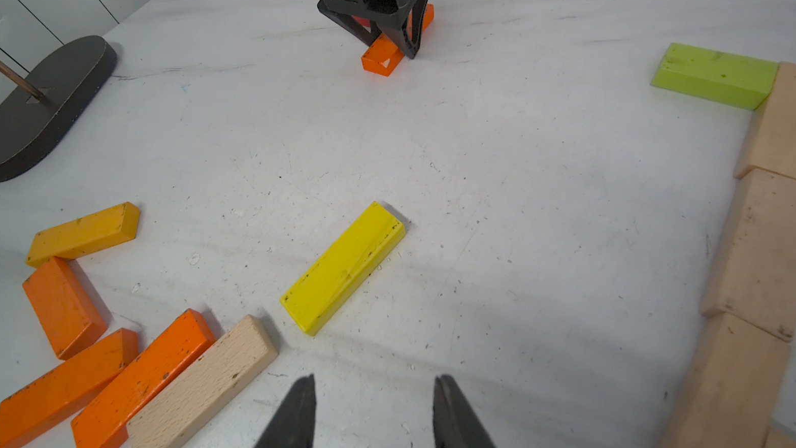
Q1. How about the yellow block located at (354,256), does it exceed 2 cm across? Return a boolean.
A1. true

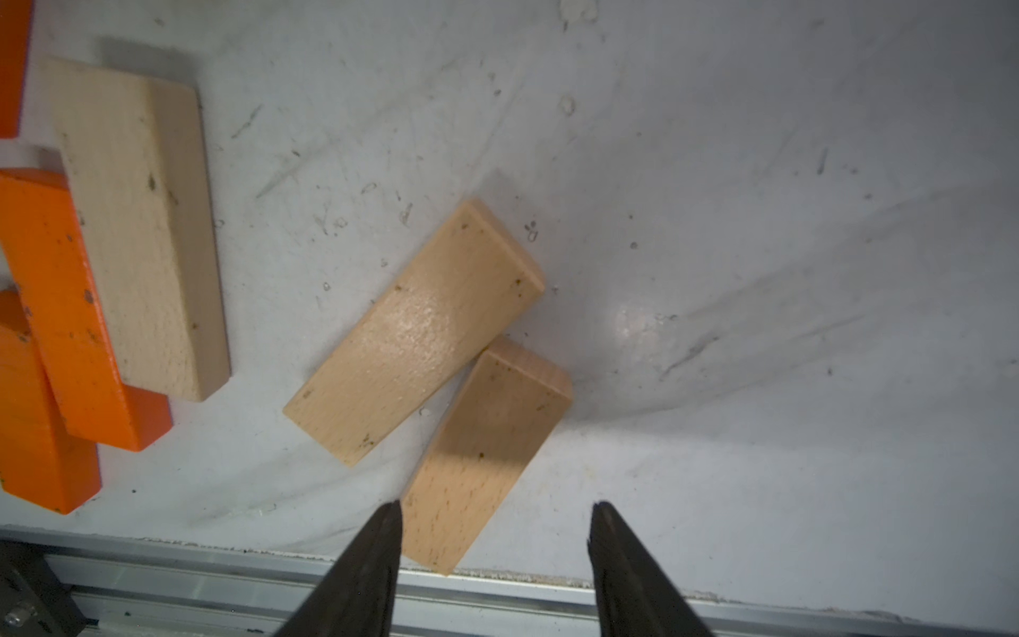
Q2. How about the plain wooden block located at (472,280), does it exceed 4 cm across? Return a boolean.
A2. false

